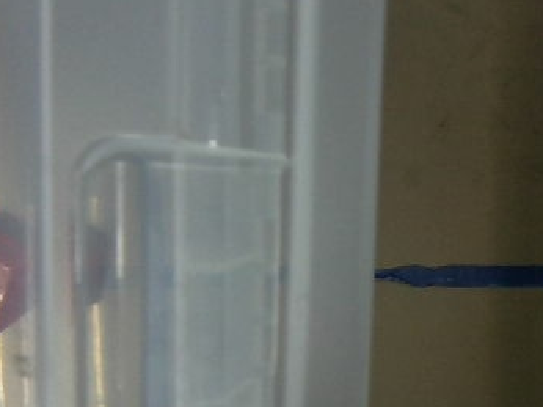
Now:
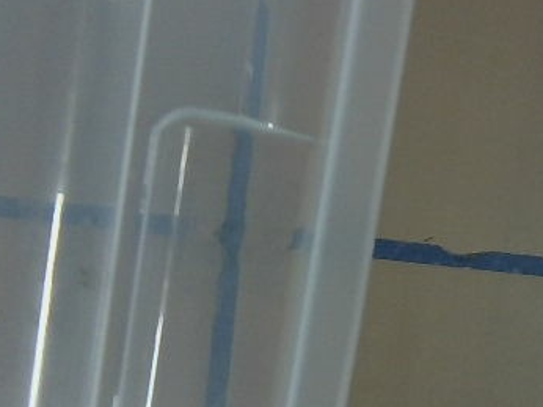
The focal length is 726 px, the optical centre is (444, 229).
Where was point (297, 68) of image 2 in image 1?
out of view
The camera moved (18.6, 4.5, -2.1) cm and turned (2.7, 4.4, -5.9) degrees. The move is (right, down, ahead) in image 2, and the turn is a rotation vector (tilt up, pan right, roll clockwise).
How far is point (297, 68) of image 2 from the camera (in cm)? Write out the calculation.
In image 1: out of view, so can't triangulate
Depth ≈ 35.1 cm
